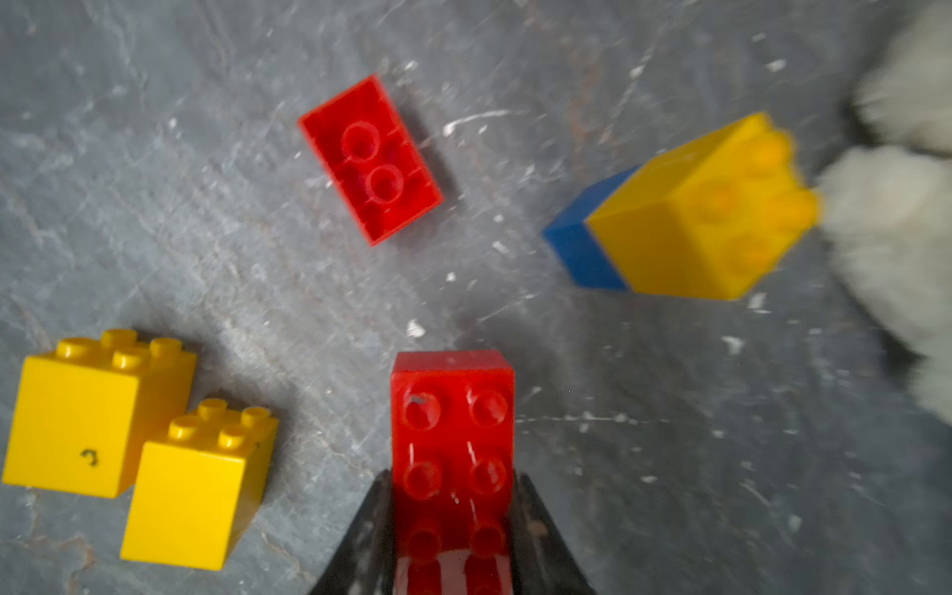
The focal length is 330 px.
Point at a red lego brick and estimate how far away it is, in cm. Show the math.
Pixel: (355, 131)
Opposite edges: (335, 182), (411, 138)
Apparent size = √((411 - 335)² + (182 - 138)²) = 88 px
True size ≈ 3.1 cm
Depth = focal length × true size / apparent size = 330 × 3.1 / 88 = 11.6 cm
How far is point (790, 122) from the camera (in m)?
0.171
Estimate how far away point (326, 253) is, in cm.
14.1
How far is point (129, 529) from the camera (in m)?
0.109
